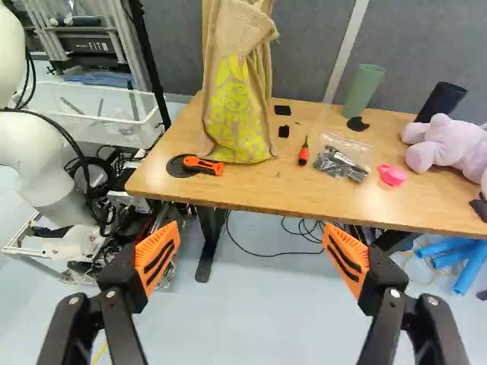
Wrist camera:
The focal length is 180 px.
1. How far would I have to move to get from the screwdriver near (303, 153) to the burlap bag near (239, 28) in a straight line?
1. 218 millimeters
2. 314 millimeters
2
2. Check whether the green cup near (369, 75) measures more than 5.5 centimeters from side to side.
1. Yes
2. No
1
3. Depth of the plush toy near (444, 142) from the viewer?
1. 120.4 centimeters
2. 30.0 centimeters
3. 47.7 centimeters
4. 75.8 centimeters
3
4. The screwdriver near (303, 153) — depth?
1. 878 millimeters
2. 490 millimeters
2
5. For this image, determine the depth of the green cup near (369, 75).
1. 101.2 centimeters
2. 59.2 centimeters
2
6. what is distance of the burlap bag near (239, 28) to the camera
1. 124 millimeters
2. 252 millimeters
2
